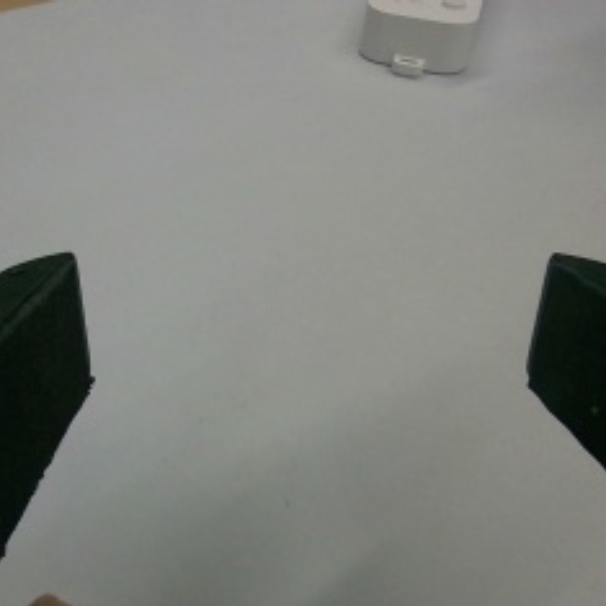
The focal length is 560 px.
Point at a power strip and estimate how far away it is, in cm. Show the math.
Location: (421, 29)
Edges: (362, 37), (475, 37)
Apparent size = 475 - 362 = 113 px
Physical size ≈ 6.8 cm
Distance from the camera = focal length · physical size / apparent size = 560 · 6.8 / 113 = 33.7 cm
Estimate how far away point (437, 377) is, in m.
0.198
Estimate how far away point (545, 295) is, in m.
0.097
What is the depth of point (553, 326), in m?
0.096
